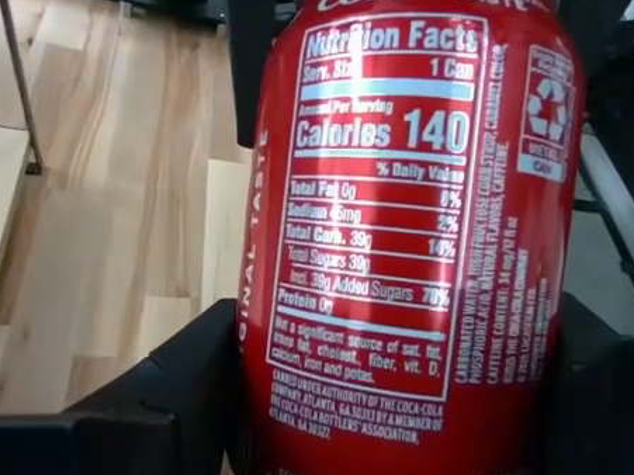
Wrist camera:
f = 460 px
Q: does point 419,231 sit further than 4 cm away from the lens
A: Yes.
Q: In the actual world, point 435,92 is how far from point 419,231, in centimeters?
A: 2.1 cm.
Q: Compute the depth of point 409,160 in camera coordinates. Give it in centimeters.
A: 7.2 cm.
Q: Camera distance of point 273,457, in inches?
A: 3.2 in.
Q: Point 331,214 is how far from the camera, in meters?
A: 0.077 m.
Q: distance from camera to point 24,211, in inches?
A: 13.1 in.
